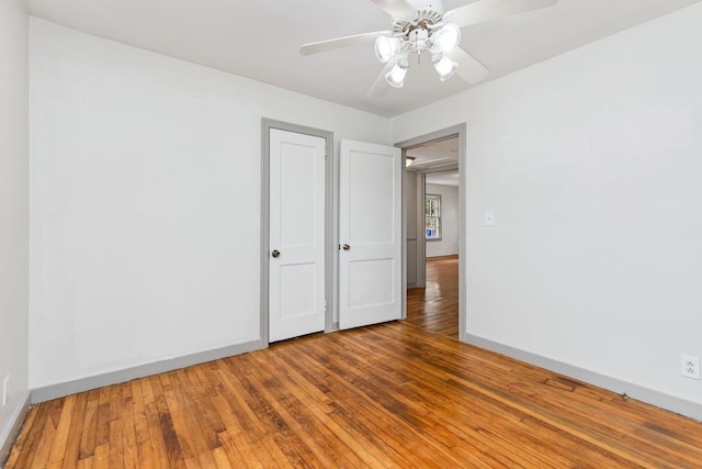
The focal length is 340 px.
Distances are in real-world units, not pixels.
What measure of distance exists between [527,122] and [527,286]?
137 centimetres

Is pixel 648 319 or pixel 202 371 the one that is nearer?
pixel 648 319

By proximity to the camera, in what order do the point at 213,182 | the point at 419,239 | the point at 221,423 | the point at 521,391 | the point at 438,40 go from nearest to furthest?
the point at 438,40 → the point at 221,423 → the point at 521,391 → the point at 213,182 → the point at 419,239

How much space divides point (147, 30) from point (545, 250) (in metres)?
3.33

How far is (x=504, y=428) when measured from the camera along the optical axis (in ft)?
6.10

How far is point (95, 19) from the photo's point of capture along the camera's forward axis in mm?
2158

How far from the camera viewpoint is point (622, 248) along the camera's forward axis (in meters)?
2.28

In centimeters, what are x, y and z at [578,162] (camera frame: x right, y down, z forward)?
(169, -54, 249)

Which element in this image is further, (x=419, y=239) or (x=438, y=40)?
(x=419, y=239)

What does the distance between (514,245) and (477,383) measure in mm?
1206

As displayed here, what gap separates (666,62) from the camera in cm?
209

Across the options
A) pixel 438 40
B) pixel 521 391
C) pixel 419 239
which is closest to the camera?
pixel 438 40

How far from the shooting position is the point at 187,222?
8.89 ft

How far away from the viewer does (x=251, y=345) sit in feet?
9.95

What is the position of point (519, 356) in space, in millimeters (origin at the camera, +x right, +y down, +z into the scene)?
(1426, 1031, 2844)

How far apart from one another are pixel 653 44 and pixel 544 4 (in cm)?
148

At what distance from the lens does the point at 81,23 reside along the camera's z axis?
2207 mm

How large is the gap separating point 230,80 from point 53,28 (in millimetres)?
1161

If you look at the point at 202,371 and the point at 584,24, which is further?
the point at 202,371

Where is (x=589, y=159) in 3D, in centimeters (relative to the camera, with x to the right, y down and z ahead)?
(173, -54, 243)

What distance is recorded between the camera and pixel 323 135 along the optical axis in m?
3.50

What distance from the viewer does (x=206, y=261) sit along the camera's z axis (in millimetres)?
2803

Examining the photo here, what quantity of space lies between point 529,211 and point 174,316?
3.00m
